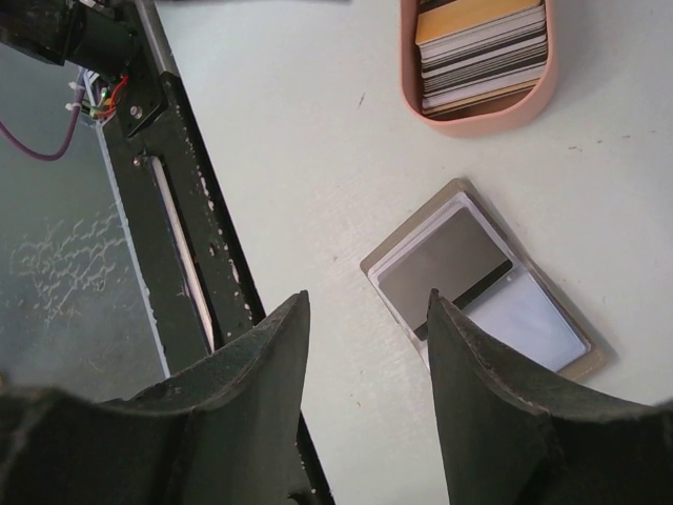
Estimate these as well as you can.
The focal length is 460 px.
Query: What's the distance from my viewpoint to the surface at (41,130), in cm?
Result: 64.4 cm
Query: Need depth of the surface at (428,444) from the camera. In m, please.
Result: 0.326 m
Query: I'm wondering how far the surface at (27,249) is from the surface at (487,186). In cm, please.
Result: 60.8 cm
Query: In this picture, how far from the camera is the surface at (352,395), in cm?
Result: 36.2 cm
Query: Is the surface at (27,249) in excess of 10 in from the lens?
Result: yes
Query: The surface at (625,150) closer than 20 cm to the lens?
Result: no
